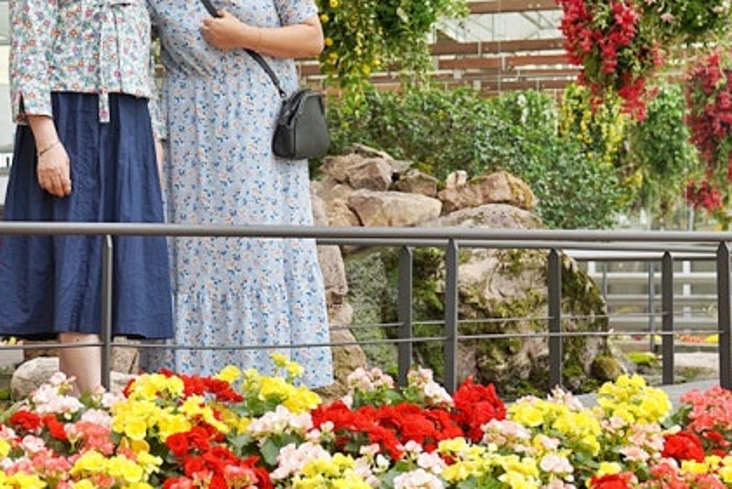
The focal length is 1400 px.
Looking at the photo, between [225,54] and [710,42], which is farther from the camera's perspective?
[710,42]

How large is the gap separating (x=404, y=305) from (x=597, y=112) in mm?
5466

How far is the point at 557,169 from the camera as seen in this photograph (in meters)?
11.1

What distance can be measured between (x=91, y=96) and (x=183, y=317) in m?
0.64

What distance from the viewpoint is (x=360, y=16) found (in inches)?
245

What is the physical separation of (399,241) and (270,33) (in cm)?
62

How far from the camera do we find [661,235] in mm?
4003

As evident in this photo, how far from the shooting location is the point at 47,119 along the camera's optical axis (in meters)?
3.28

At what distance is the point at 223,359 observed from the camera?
12.3ft

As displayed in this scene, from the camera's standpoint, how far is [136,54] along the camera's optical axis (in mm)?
3396

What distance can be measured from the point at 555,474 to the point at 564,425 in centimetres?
26

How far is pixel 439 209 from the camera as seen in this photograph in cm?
703

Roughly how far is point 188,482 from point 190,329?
3.48 feet

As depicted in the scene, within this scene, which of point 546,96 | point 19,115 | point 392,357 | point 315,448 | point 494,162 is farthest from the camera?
point 546,96

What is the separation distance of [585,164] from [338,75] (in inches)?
212

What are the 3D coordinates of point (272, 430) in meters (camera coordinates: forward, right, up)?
(2.96, -0.20, -0.39)

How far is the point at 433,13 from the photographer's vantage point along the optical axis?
6.29 meters

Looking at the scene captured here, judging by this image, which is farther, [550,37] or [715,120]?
[550,37]

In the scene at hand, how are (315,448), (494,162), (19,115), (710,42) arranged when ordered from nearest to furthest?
1. (315,448)
2. (19,115)
3. (710,42)
4. (494,162)

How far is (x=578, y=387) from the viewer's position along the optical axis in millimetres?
6208

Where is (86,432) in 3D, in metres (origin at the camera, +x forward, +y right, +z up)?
(2.79, -0.56, -0.38)

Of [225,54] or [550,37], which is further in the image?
[550,37]

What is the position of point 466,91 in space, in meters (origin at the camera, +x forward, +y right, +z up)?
(11.14, 0.79, 1.21)
